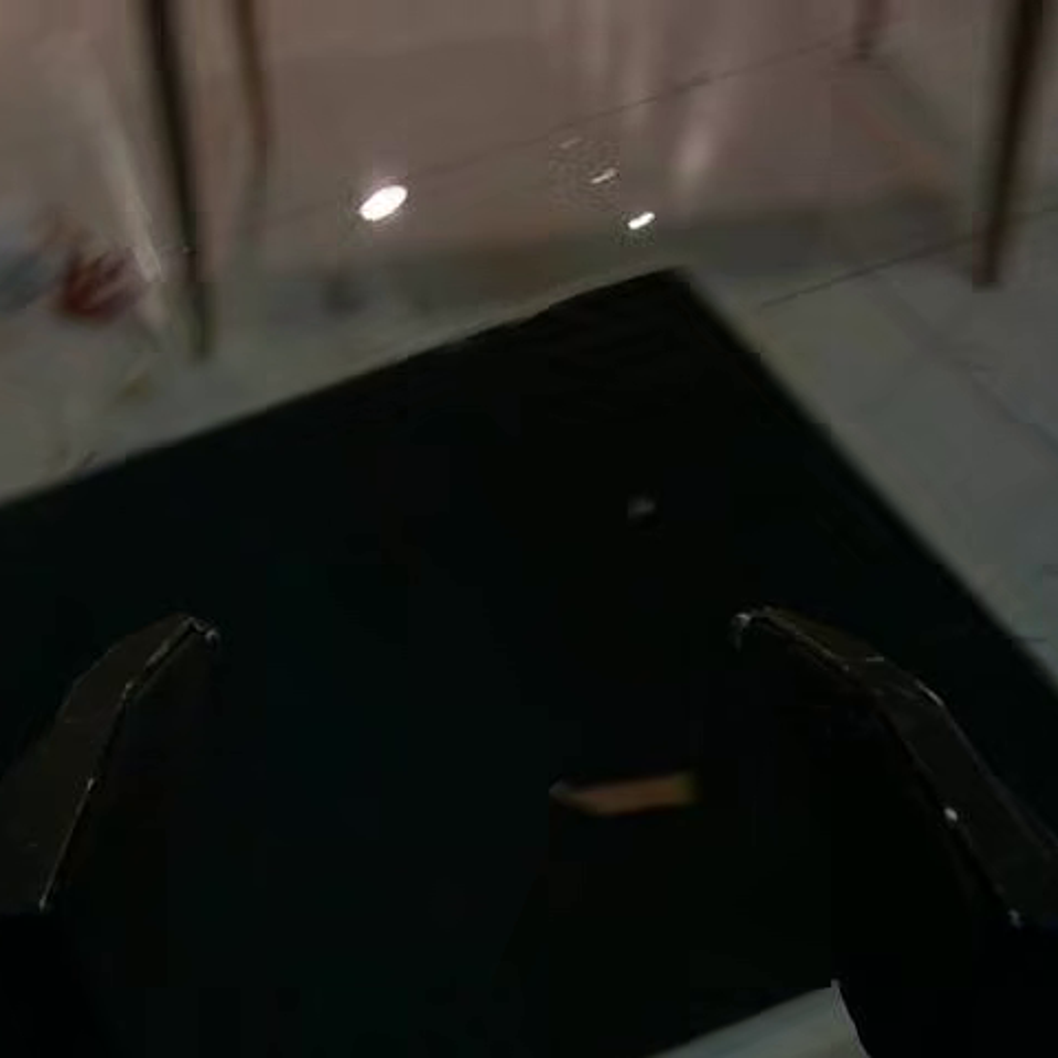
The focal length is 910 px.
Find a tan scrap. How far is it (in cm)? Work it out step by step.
Location: (624, 792)
Edge pixels: (559, 802), (697, 790)
Span in pixels = √((697 - 559)² + (802 - 790)²) = 139 px
Actual span ≈ 12.6 cm
Depth = focal length × actual span / span in pixels = 910 × 12.6 / 139 = 82.5 cm
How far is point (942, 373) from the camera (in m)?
1.063
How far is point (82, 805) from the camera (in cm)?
7.7
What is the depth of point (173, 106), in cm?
103.1
